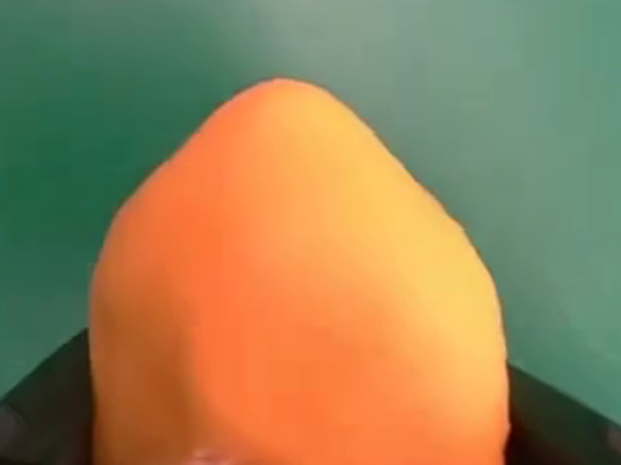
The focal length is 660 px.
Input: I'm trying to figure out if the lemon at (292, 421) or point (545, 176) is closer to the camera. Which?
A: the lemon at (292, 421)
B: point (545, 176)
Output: A
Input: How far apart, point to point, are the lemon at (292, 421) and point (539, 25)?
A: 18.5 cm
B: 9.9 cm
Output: B
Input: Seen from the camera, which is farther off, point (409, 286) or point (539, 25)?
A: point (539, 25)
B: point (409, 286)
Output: A
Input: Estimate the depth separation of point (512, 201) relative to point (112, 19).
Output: 2.5 cm.
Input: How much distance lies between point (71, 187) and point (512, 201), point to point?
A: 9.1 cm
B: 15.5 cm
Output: A
